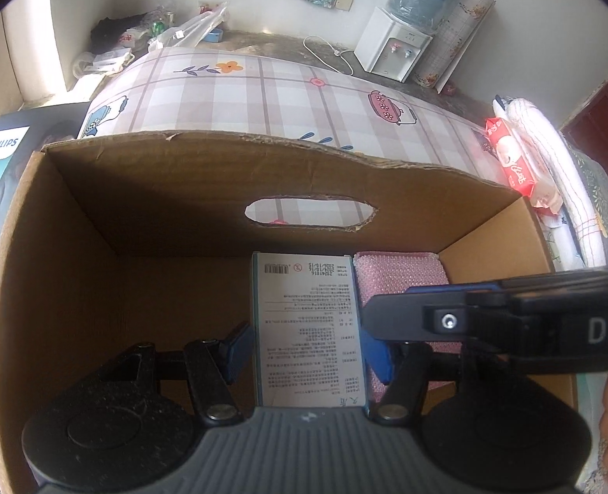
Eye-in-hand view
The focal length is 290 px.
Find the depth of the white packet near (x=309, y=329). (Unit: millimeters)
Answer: ~178 millimeters
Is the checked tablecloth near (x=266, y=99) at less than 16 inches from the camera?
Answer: yes
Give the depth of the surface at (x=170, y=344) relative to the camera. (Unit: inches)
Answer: ~6.7 inches
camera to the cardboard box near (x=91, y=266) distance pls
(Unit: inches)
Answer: ~5.2 inches
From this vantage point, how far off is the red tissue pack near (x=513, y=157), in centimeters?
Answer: ~36.7 centimeters
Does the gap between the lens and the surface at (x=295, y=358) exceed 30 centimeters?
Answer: no
